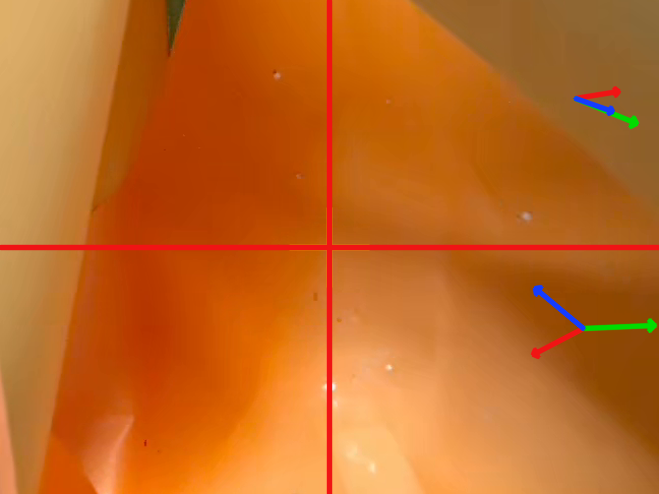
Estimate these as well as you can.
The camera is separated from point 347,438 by 17.5 cm.
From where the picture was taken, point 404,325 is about 16.9 cm away.
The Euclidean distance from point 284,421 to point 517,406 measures 5.2 cm.
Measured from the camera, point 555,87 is 15.6 cm away.
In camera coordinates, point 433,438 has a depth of 16.9 cm.
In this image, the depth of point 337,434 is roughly 17.6 cm.
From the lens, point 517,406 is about 16.4 cm away.
